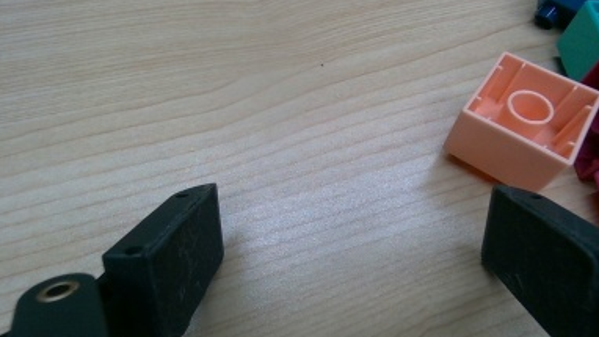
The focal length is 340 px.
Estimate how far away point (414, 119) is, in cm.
12.7
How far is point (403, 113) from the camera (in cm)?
12.8
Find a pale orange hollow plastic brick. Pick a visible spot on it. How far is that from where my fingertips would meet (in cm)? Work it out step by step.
Where the fingertips would meet: pixel (349, 208), depth ≈ 11.4 cm
Pale orange hollow plastic brick: pixel (516, 134), depth ≈ 9.3 cm
Ahead = object depth − fingertip depth = 9.3 − 11.4 = -2.1 cm
Right of the fingertips ≈ 4.4 cm
Down from the fingertips ≈ -2.2 cm
Distance = √(ahead² + right² + down²) = √((-2.1)² + 4.4² + (-2.2)²) = 5.3 cm
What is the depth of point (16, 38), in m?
0.147
